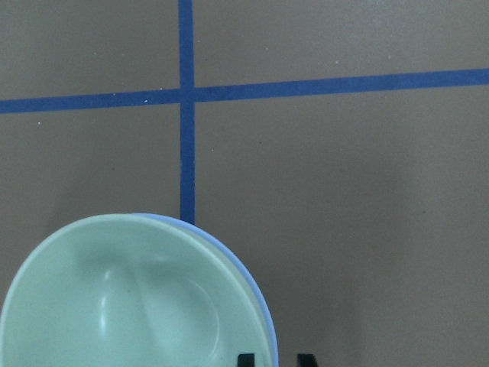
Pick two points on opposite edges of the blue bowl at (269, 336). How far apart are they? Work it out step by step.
Physical span ≈ 12.6 cm
Edges: (8, 290), (259, 290)
Span in the image = 259 - 8 = 251 px
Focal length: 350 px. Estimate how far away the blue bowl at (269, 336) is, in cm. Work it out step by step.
Distance = focal length · physical span / span in the image = 350 · 12.6 / 251 = 17.6 cm
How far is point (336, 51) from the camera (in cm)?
22.8
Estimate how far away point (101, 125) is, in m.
0.25
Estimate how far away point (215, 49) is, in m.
0.24
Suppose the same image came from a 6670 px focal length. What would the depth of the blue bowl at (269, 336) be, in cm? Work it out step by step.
Distance = focal length · physical span / span in the image = 6670 · 12.6 / 251 = 334.8 cm
